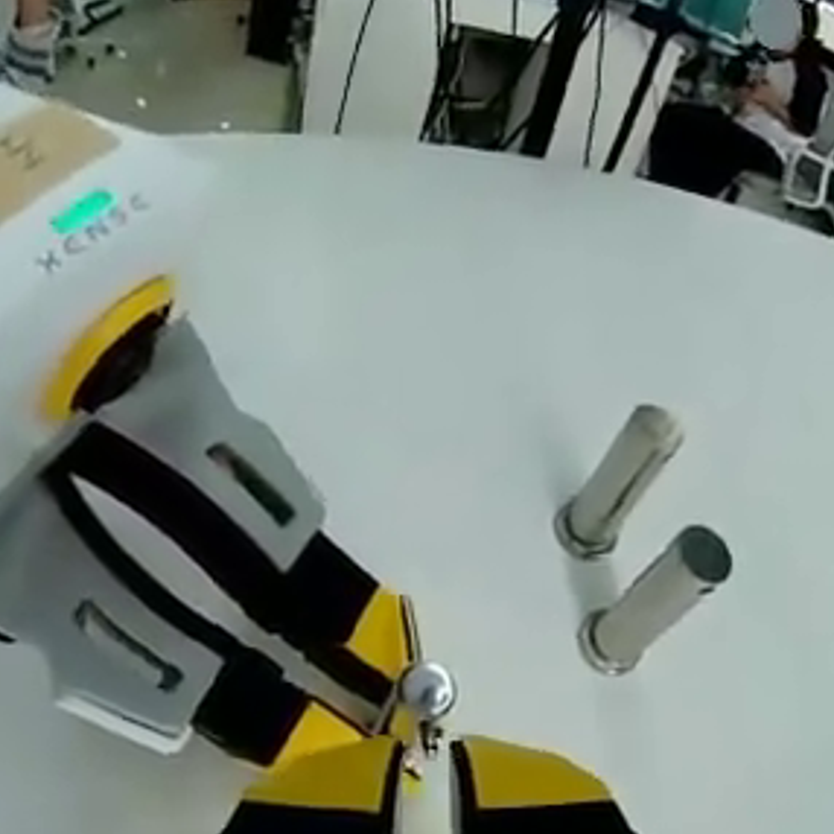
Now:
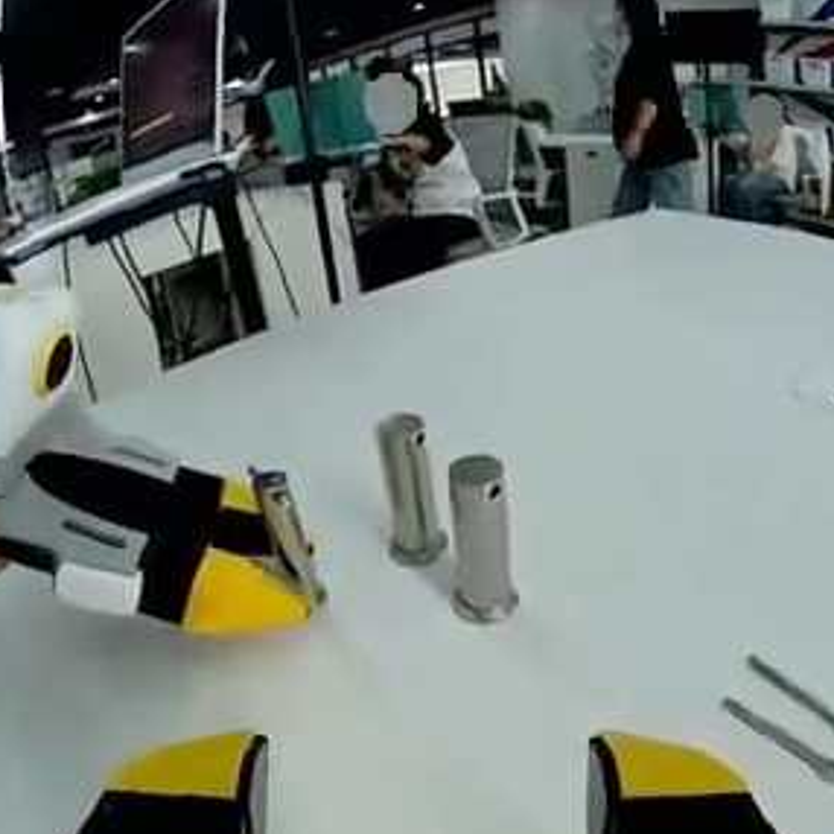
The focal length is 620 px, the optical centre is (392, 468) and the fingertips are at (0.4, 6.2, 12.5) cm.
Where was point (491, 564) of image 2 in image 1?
[644, 628]
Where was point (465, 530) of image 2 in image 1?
[651, 589]
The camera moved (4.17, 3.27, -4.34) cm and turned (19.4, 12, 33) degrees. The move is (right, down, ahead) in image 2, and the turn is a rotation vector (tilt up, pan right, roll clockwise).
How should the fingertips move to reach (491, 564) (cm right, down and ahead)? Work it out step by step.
Same point in image 1: (644, 628)
Lens distortion: too large to triangulate
Estimated depth ≈ 21.9 cm
Right of the camera = (x − centre x) × depth ÷ focal length = (491 − 392) × 21.9 ÷ 620 = 3.5 cm
Down from the camera = (y − centre y) × depth ÷ focal length = (564 − 468) × 21.9 ÷ 620 = 3.4 cm
From the fingertips = (right, down, depth) − fingertips = (3.5, 3.4, 21.9) − (0.4, 6.2, 12.5) = (3.1, -2.8, 9.4) cm
Between the fingers? no
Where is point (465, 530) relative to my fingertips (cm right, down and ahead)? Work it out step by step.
Same point in image 1: (651, 589)
Lens distortion: too large to triangulate
Estimated depth ≈ 21.3 cm
Right of the camera = (x − centre x) × depth ÷ focal length = (465 − 392) × 21.3 ÷ 620 = 2.5 cm
Down from the camera = (y − centre y) × depth ÷ focal length = (530 − 468) × 21.3 ÷ 620 = 2.1 cm
From the fingertips = (right, down, depth) − fingertips = (2.5, 2.1, 21.3) − (0.4, 6.2, 12.5) = (2.1, -4.1, 8.8) cm
Between the fingers? no
